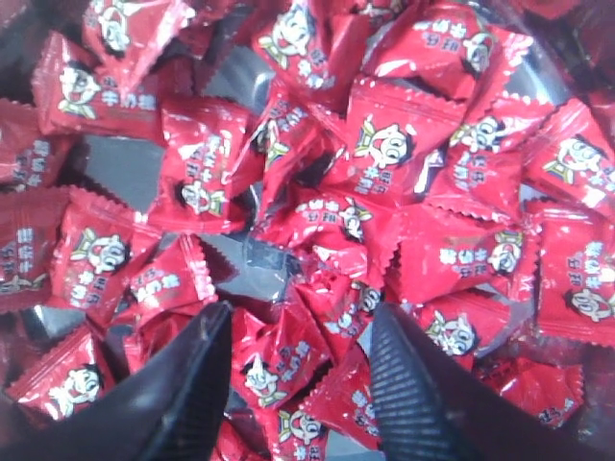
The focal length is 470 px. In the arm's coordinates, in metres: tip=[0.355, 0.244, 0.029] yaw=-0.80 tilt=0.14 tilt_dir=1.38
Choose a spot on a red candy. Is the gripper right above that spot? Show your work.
Red candy: at (71, 376)
Spot straight below the gripper: (309, 297)
Gap right in the image ≈ -0.077 m
Gap up in the image ≈ -0.034 m
Image right, in the arm's axes = (cos(yaw), sin(yaw)) = (cos(-0.80), sin(-0.80)) = (0.697, -0.717)
Image up, in the arm's axes = (-sin(yaw), cos(yaw)) = (0.717, 0.697)
Move = gap right * image right + gap up * image up = -0.077 * (0.697, -0.717) + (-0.034) * (0.717, 0.697) = (-0.078, 0.032) m
Goal = tip + move = (0.355, 0.244) + (-0.078, 0.032) = (0.277, 0.276) m
Length of the move = sqrt((-0.078)^2 + 0.032^2) = 0.084 m
Lined up (within 0.02 m)? 0.084 >= 0.02, so no
